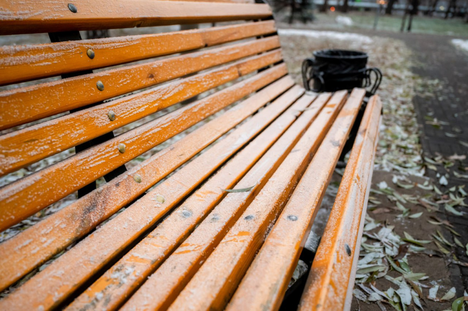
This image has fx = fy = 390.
Relative to the camera, the trash bin rim sits at a depth of 2.14 meters.
The photo places the black trash can at a depth of 2.19 meters.
From where the picture was taken, the surface at (156, 264) is about 1.01 meters away.
Depth-wise, the surface at (212, 36) exceeds the surface at (173, 222) by 0.47 meters.
